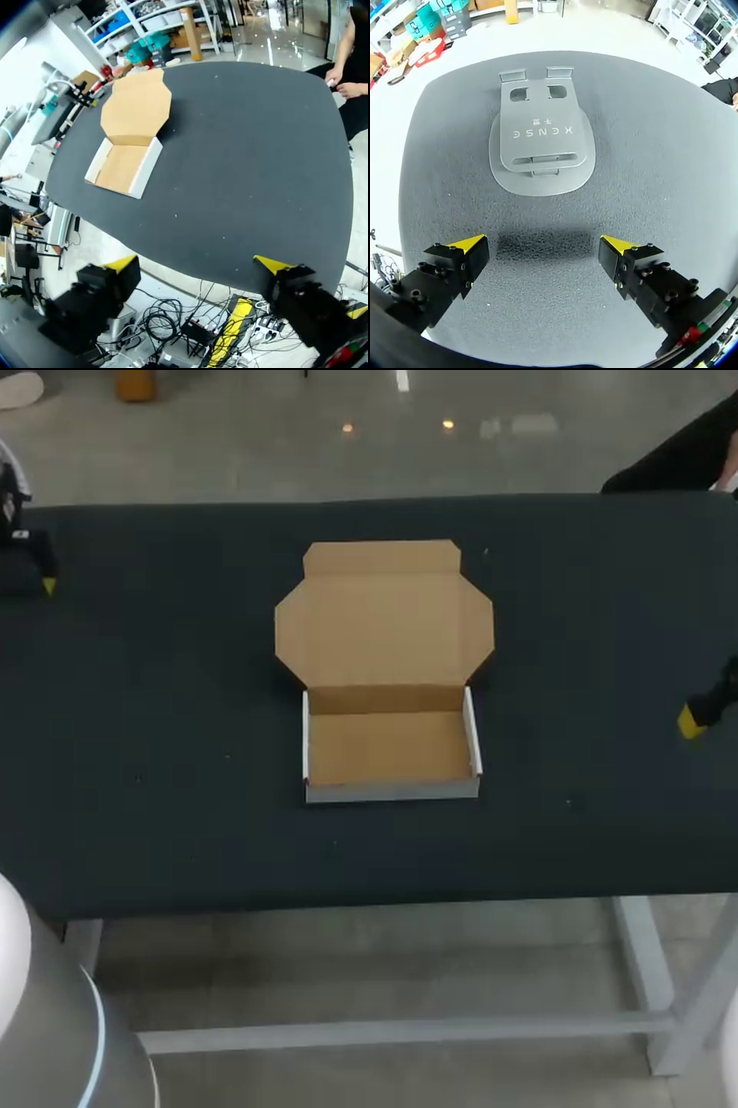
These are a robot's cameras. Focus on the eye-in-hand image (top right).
(1) Give me the direct distance from the spot at (516, 253) to the grey metal phone stand @ (542, 143). Give it in cm. Just the number.
Solution: 8.2
(2) How far into the scene is the grey metal phone stand @ (542, 143), counting from the camera (cm)? Just the number.
Solution: 10.3
(3) How far does the spot at (444, 249) lie from the point of view of this shot (cm)? Just the number.
Solution: 6.6
(4) Ranking the spot at (491, 190) and the spot at (641, 59) by distance from the camera, which comes out farther?
Solution: spot at (641, 59)
